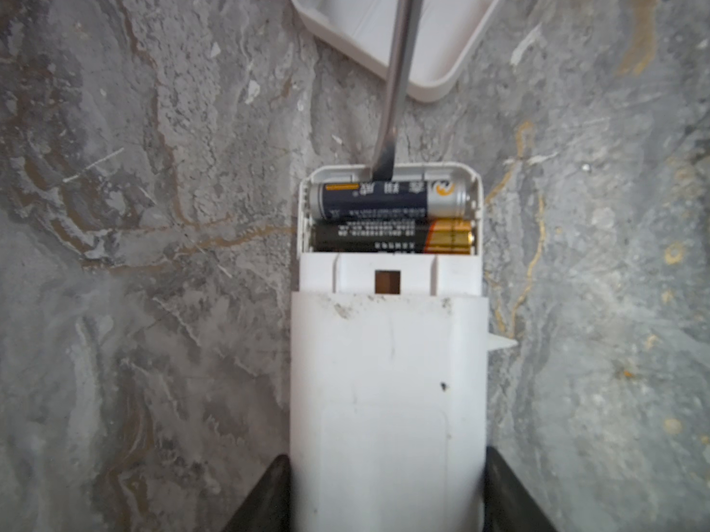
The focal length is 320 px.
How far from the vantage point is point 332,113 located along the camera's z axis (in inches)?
4.25

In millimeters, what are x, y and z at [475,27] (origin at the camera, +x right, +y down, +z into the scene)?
(37, -67, 98)

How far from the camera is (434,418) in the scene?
78mm

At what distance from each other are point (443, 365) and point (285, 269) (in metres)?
0.058

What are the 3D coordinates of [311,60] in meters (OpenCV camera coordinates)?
(-0.014, -0.062, 0.110)

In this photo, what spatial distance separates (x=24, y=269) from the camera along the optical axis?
0.427 feet

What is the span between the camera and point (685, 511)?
0.259ft

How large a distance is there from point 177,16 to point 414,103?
8.8cm

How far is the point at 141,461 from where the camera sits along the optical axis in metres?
0.116

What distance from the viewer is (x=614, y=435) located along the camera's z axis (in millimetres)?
84

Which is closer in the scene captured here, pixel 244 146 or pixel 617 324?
pixel 617 324

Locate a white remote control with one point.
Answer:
(389, 387)

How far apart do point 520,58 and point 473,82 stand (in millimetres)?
15

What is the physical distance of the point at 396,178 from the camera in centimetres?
10.0

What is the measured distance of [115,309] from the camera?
0.121m

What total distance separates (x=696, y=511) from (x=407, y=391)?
88 millimetres

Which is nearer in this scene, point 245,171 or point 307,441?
point 307,441

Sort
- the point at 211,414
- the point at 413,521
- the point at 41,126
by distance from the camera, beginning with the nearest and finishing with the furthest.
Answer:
the point at 413,521
the point at 211,414
the point at 41,126
